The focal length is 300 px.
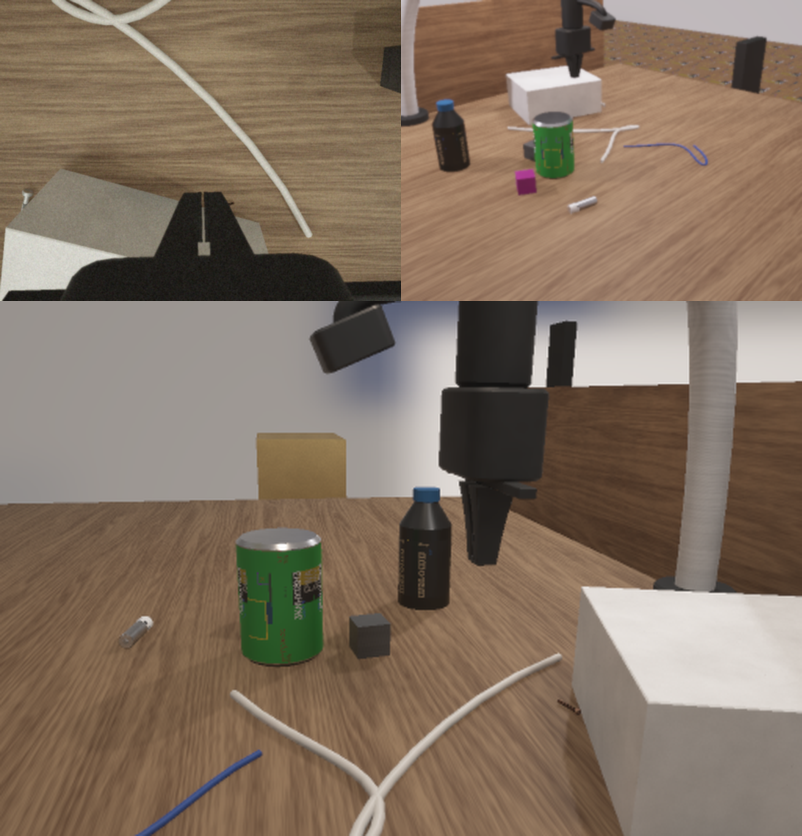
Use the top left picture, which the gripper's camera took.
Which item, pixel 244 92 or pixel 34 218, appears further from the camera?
pixel 244 92

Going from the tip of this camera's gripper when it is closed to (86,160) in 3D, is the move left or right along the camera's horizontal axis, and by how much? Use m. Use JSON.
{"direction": "left", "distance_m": 0.105}

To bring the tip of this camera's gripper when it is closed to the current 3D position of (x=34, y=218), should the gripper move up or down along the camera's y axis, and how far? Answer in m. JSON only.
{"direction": "down", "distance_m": 0.022}

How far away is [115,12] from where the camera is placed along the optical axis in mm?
223

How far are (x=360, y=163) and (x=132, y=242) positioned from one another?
8.34 inches

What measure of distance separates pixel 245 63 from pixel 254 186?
114mm

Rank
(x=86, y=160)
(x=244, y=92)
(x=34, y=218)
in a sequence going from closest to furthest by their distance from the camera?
(x=34, y=218) → (x=244, y=92) → (x=86, y=160)

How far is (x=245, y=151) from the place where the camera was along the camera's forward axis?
269mm

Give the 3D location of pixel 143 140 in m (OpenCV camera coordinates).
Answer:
(-0.050, -0.009, 0.264)

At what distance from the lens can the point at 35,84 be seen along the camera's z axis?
0.24m

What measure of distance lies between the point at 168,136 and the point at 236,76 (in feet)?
0.25

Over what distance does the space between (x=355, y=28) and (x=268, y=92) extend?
0.259 ft

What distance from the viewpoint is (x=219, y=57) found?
237mm

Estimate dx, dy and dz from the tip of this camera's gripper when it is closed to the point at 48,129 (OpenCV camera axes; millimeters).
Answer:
(-132, -43, 117)

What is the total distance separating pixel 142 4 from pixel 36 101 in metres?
0.12

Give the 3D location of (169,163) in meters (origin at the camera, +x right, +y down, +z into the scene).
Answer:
(-0.028, 0.012, 0.273)

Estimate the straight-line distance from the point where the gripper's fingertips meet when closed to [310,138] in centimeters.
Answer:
16.0

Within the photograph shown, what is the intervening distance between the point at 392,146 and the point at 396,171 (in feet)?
0.09

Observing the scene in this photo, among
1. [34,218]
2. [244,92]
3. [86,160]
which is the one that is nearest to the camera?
[34,218]

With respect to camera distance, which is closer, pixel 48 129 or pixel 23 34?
pixel 23 34

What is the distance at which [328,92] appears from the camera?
0.25 meters

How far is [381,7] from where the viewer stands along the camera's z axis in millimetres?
223

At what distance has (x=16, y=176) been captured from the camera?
0.908 ft

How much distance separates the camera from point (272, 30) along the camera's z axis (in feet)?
0.75

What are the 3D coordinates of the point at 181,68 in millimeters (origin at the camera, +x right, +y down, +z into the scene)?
(-15, -64, 235)

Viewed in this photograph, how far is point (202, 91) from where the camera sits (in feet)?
0.79
